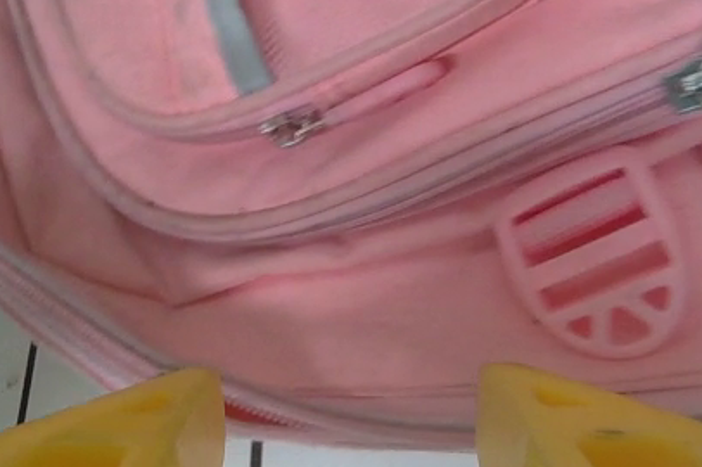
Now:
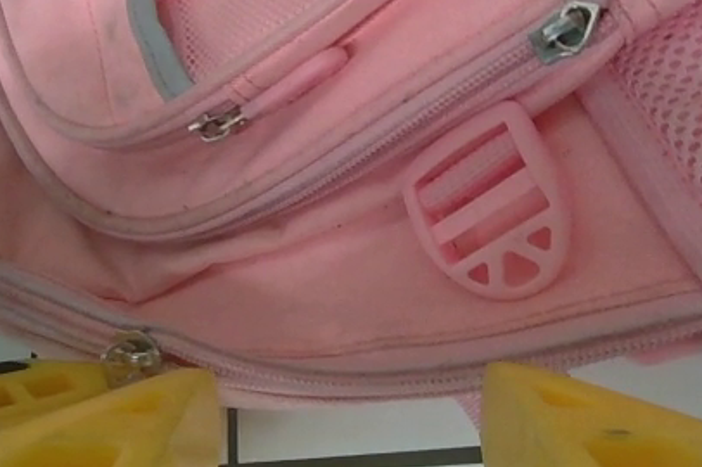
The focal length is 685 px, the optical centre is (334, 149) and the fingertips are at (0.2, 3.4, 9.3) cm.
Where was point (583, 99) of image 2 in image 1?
out of view
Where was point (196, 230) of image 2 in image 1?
[251, 237]
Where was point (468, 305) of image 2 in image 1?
[561, 359]
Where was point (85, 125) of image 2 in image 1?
[144, 109]
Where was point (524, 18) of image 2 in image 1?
[658, 60]
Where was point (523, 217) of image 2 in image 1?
[637, 272]
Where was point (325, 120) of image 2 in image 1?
[414, 137]
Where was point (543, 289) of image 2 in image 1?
[653, 352]
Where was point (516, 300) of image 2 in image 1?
[620, 359]
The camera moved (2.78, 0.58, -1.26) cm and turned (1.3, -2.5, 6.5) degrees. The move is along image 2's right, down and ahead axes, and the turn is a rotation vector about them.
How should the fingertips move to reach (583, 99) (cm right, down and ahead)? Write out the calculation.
In image 1: out of view, so can't triangulate
Depth: about 14.6 cm
Right of the camera = (x - centre x) * depth / focal length = (583 - 334) * 14.6 / 685 = 5.3 cm
Down from the camera = (y - centre y) * depth / focal length = (99 - 149) * 14.6 / 685 = -1.1 cm
From the fingertips = (right, down, depth) - fingertips = (5.3, -1.1, 14.6) - (0.2, 3.4, 9.3) = (5.1, -4.5, 5.3) cm
Between the fingers? no
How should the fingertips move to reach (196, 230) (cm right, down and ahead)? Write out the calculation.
In image 1: (251, 237)
Lens distortion: small
With the camera's turn undone = (251, 237) rotated by (-1.3, 2.5, -6.5) degrees = (292, 260)
Disparity in x = 292 - 196 = 96 px
Pixels from centre = 292 - 334 = -42 px
Depth = (focal length * move right - pixels from centre * move ahead) / disparity = (685 * 2.78 - (-42) * (-1.26)) / 96 = (1904.3 - 52.92) / 96 = 1851.38 / 96 = 19.3 cm
Right of the camera = (x - centre x) * depth / focal length = (196 - 334) * 19.3 / 685 = -3.9 cm
Down from the camera = (y - centre y) * depth / focal length = (230 - 149) * 19.3 / 685 = 2.3 cm
From the fingertips = (right, down, depth) - fingertips = (-3.9, 2.3, 19.3) - (0.2, 3.4, 9.3) = (-4.1, -1.1, 10.0) cm
Between the fingers? no
